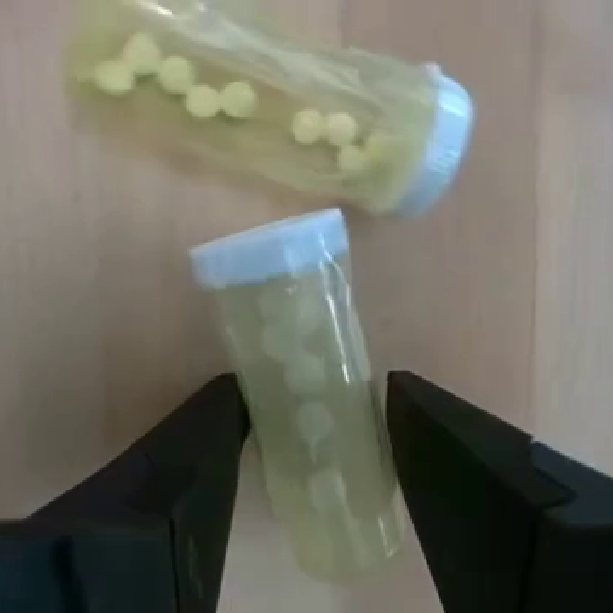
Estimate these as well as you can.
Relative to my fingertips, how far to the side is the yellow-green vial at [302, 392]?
It comes to 0.4 centimetres to the left.

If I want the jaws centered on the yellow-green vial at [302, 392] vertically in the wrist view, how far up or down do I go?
0.9 centimetres up in the tool frame.

